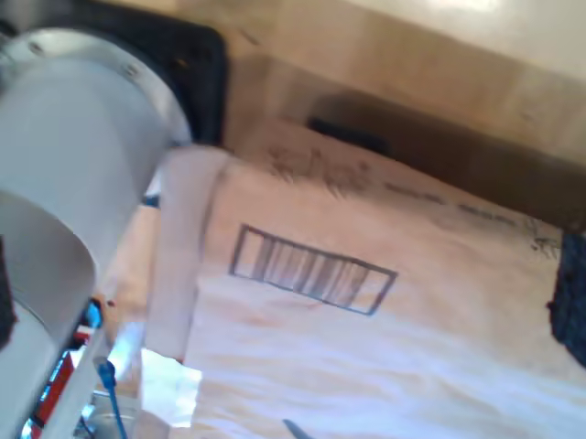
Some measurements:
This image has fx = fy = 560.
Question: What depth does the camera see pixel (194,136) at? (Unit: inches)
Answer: ~13.5 inches.

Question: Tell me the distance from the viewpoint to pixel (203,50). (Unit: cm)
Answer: ~30.6 centimeters.

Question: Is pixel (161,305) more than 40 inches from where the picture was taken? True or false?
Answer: False.

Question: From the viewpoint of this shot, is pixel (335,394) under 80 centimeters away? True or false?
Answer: True.

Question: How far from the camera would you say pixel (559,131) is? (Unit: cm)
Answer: ~30.6 centimeters.

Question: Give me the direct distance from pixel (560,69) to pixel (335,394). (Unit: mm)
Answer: ~270 millimeters.

